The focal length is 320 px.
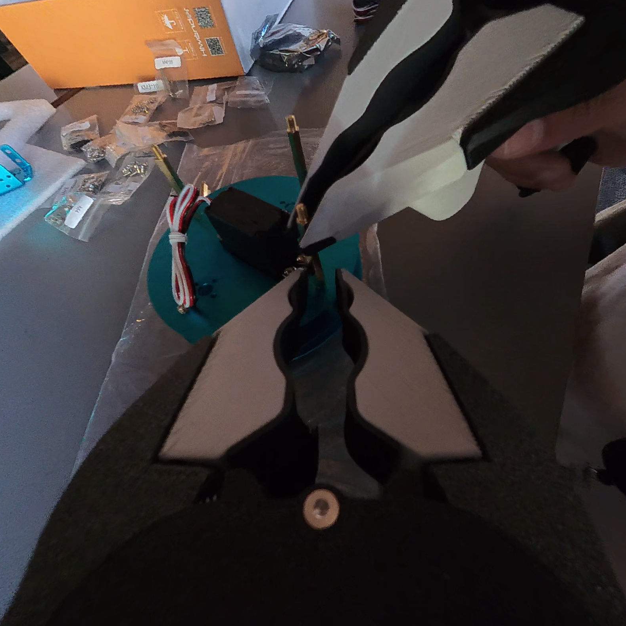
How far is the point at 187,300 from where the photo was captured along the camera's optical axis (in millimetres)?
158

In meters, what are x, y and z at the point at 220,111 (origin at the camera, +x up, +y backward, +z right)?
(0.214, -0.334, -0.097)

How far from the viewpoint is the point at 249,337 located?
9.4 centimetres

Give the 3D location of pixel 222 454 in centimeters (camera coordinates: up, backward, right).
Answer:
(-2.8, -6.5, -1.8)

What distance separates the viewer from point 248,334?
0.10m

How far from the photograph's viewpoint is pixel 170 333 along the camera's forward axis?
213 millimetres

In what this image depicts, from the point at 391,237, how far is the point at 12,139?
41.3cm

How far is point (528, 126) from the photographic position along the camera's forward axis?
0.11m

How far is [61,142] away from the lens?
0.36 metres

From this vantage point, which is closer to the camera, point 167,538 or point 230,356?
point 167,538

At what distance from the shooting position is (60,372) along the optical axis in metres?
0.21

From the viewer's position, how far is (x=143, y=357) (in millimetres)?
207

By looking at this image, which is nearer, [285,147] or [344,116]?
[344,116]

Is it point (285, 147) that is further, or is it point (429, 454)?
point (285, 147)

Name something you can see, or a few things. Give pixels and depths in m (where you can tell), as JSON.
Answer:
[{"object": "red-white wire", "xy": [180, 242]}, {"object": "orange box", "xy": [110, 33], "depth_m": 0.350}, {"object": "teal round plate", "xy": [243, 294], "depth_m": 0.163}, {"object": "black servo", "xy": [250, 226], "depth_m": 0.143}]

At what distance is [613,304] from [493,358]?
0.247 feet

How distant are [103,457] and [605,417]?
7.96 inches
